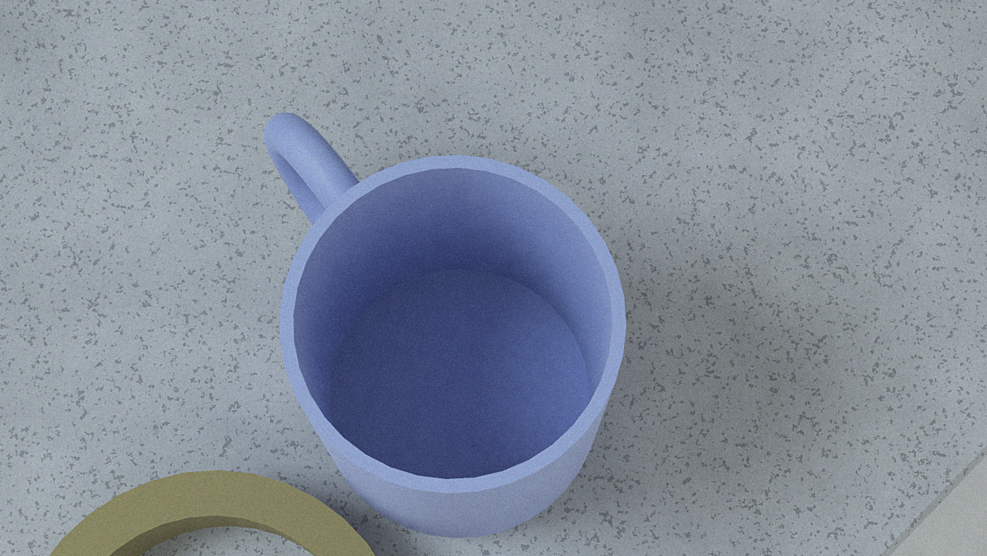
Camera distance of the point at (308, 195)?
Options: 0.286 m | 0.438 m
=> 0.438 m
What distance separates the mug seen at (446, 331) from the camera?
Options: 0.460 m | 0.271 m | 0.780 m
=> 0.460 m
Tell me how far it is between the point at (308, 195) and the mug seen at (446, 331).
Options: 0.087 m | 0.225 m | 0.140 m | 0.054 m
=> 0.054 m
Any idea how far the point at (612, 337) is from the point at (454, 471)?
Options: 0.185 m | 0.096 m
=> 0.096 m
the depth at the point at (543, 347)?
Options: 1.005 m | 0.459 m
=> 0.459 m
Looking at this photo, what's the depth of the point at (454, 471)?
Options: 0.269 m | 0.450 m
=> 0.450 m
